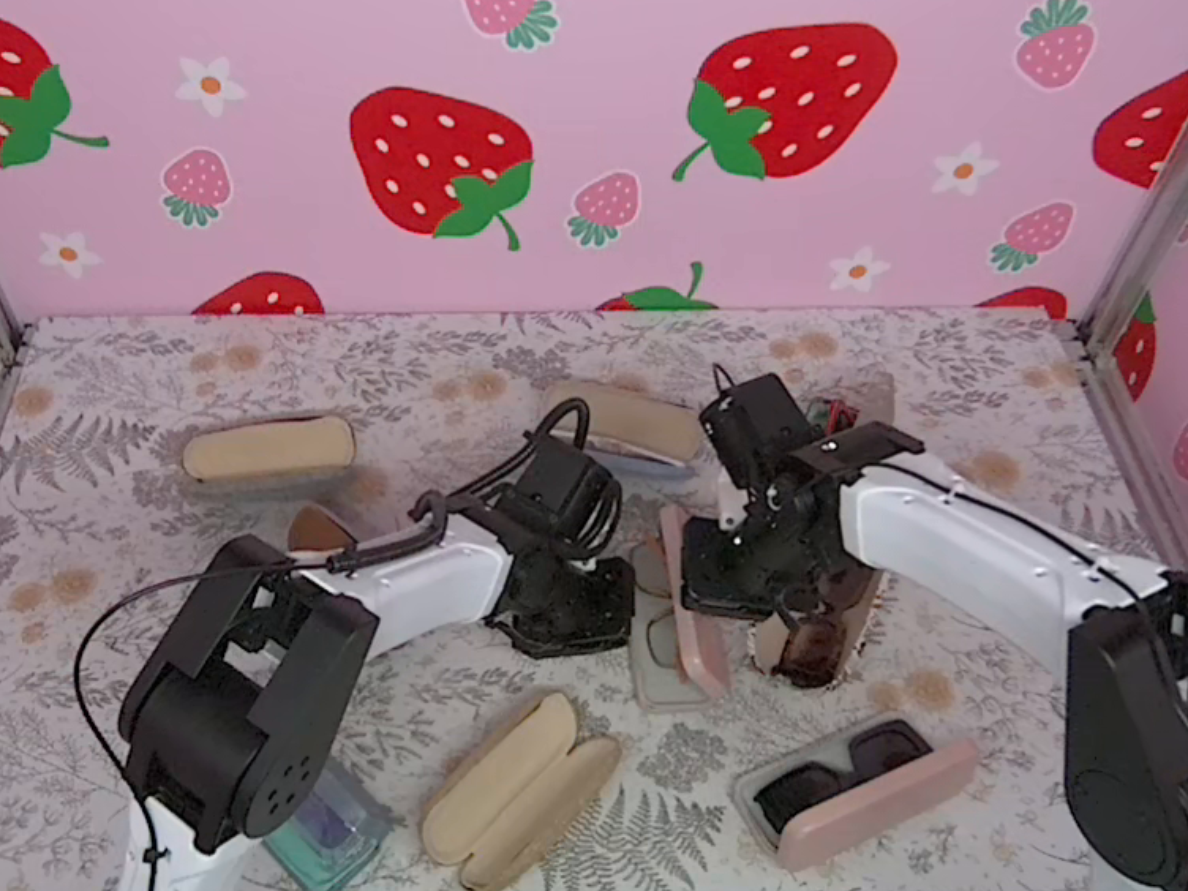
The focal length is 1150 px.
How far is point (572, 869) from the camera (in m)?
0.875
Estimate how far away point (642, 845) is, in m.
0.888
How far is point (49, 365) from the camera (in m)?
1.211
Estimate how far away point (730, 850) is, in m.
0.887
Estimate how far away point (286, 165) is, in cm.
112.8
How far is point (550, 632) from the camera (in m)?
0.887
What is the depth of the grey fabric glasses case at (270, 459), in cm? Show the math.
Real span ≈ 16.6 cm
Edges: (184, 459), (356, 459)
Apparent span = 356 − 184 = 172 px
Depth = focal length × real span ÷ apparent span = 1150 × 16.6 ÷ 172 = 111.0 cm
